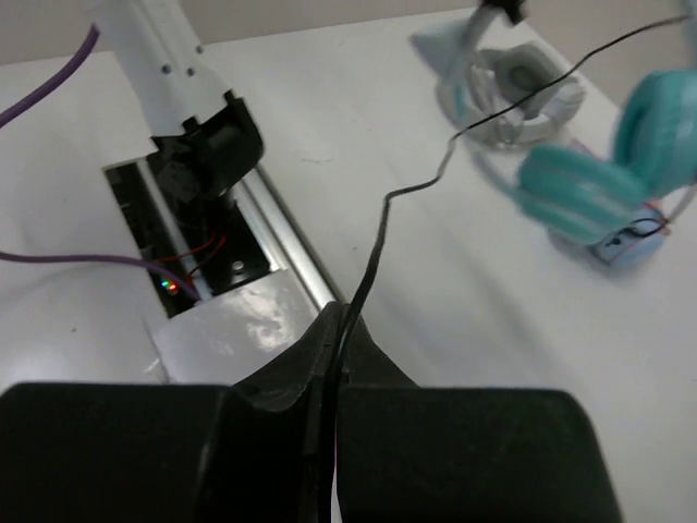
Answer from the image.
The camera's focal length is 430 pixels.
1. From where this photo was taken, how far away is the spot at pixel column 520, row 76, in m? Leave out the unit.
0.699
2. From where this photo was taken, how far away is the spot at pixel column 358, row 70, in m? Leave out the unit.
0.684
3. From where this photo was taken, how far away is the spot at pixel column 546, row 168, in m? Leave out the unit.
0.300
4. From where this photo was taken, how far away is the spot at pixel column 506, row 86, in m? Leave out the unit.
0.721
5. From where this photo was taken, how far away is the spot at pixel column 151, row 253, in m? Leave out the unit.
0.442
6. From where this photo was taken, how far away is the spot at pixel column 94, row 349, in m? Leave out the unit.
0.384
